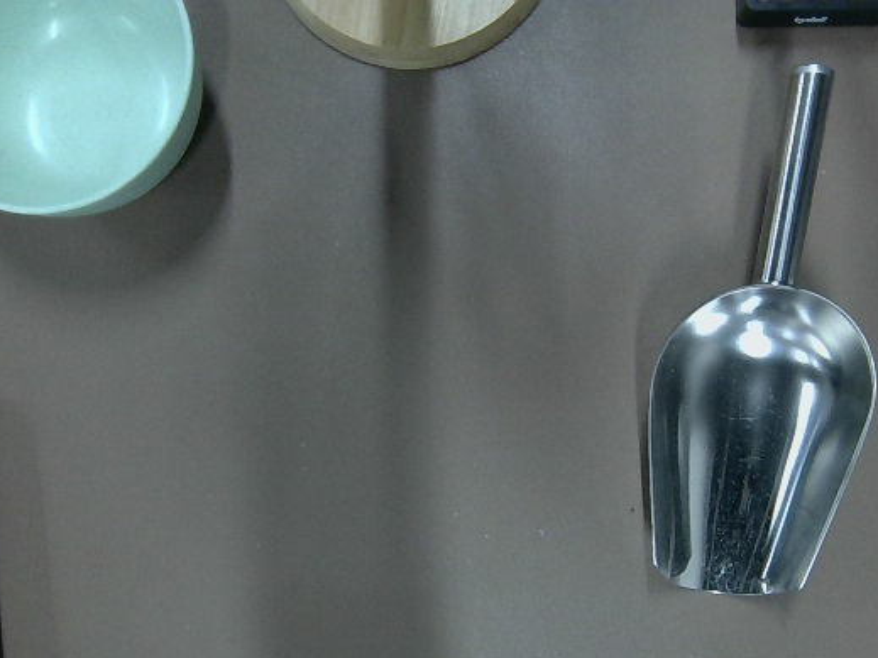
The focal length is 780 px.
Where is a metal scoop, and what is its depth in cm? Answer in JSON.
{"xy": [763, 381], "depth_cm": 34.8}
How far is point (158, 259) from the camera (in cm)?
39.1
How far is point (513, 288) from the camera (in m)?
0.39
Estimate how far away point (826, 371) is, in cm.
34.0
